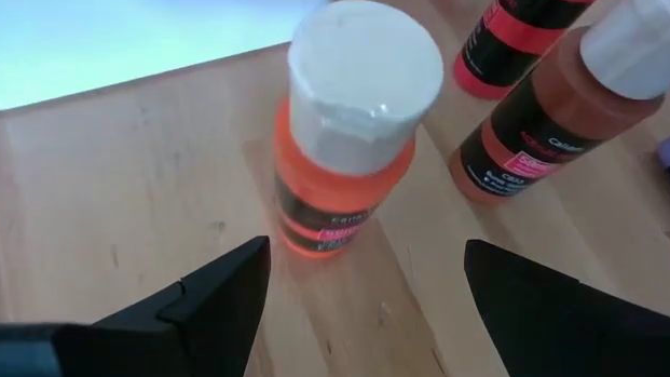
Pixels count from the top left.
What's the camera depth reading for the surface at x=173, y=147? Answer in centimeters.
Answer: Close to 15.1 cm.
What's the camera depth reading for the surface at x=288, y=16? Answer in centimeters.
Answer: Close to 16.0 cm.
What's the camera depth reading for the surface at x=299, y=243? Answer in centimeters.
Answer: Close to 12.4 cm.
